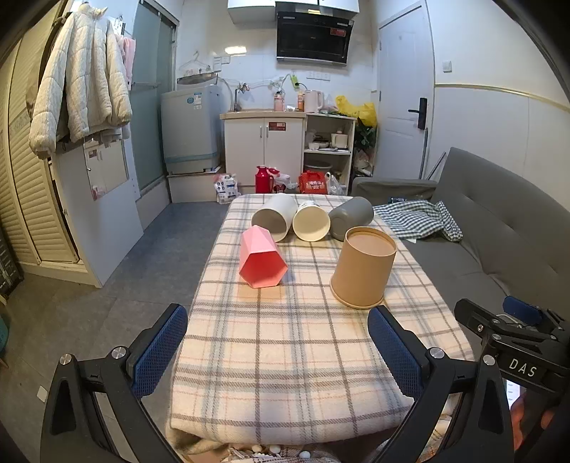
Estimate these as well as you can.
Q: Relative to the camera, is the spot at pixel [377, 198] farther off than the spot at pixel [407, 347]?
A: yes
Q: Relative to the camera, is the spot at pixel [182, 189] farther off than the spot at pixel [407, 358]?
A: yes
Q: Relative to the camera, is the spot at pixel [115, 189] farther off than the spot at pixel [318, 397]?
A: yes
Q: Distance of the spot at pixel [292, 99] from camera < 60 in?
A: no
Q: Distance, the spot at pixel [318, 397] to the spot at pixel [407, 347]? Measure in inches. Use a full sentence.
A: The spot at pixel [318, 397] and the spot at pixel [407, 347] sit about 6.3 in from each other.
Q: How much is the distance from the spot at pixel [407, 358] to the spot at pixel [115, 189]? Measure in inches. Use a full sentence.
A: The vector from the spot at pixel [407, 358] to the spot at pixel [115, 189] has a length of 58.7 in.
